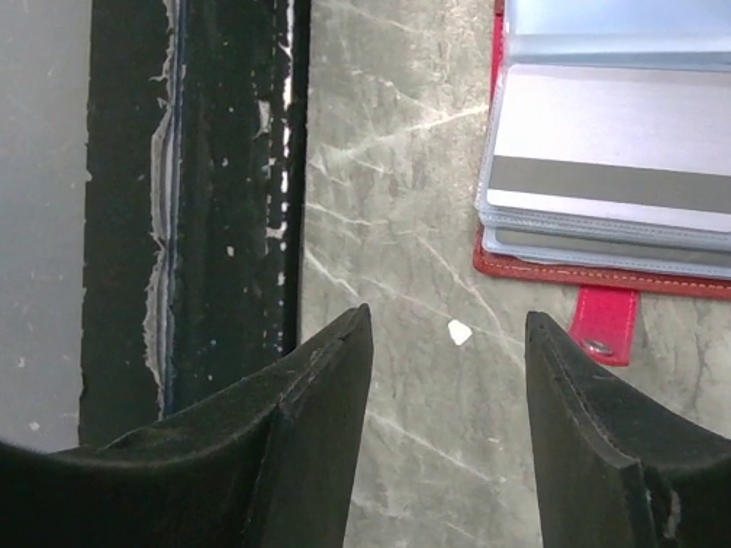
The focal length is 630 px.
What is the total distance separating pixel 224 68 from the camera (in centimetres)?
30.3

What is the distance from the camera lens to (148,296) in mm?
317

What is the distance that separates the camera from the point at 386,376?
265 millimetres

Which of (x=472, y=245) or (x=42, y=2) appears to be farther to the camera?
(x=42, y=2)

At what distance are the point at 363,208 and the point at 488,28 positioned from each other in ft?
0.295

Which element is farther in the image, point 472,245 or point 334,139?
point 334,139

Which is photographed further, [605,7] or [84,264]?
[84,264]

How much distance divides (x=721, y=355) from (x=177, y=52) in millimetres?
273

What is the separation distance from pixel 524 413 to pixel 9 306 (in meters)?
0.277

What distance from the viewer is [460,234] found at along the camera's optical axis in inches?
9.83

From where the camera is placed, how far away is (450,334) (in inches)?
9.90

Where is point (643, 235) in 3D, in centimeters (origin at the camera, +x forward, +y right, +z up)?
(20.1, 9.4, 1.3)

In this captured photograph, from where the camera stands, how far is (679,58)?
7.88 inches

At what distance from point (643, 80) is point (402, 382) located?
14.9cm

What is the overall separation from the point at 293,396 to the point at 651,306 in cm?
16.5

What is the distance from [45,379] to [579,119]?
292 millimetres

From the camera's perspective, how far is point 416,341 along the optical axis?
0.258m

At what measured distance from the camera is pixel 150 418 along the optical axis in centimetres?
31.6

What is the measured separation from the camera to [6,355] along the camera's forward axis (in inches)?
14.30

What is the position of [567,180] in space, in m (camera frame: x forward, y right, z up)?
(0.212, 0.071, 0.033)

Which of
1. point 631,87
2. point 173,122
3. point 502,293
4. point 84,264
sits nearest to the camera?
point 631,87

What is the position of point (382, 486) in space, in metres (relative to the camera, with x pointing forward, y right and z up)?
(0.266, 0.008, -0.088)

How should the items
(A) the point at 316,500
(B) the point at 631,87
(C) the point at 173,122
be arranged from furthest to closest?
(C) the point at 173,122 > (B) the point at 631,87 > (A) the point at 316,500
